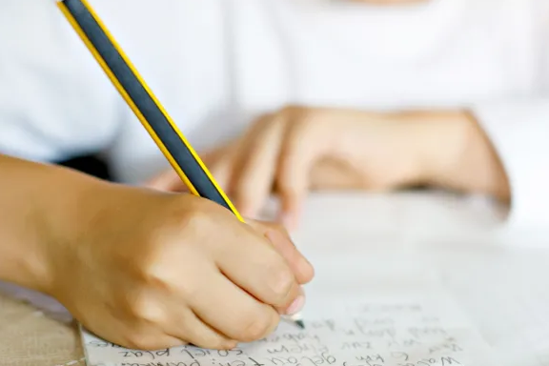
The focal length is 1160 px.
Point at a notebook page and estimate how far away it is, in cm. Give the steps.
Location: (351, 343)
Endpoints: (88, 347), (484, 343)
Size in the image = √((484 − 88)² + (347 − 343)²) = 396 px
True size ≈ 14.8 cm
Depth = focal length × true size ÷ size in the image = 1160 × 14.8 ÷ 396 = 43.4 cm
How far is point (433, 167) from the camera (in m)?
0.615
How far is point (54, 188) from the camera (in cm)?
45.7
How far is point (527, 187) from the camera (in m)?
0.584
